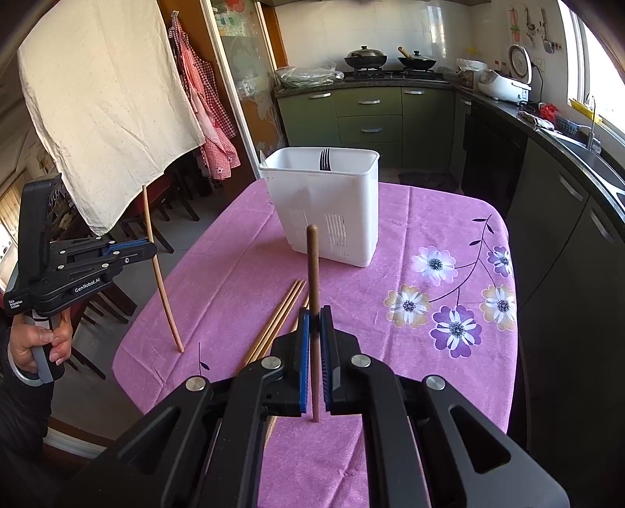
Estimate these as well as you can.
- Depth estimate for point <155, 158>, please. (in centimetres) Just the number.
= 91.5
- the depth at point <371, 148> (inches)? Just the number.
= 64.5
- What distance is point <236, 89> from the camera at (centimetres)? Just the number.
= 95.0
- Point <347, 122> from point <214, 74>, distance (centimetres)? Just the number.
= 97.9
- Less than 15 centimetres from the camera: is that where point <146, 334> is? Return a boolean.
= False
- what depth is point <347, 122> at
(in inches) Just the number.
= 59.7
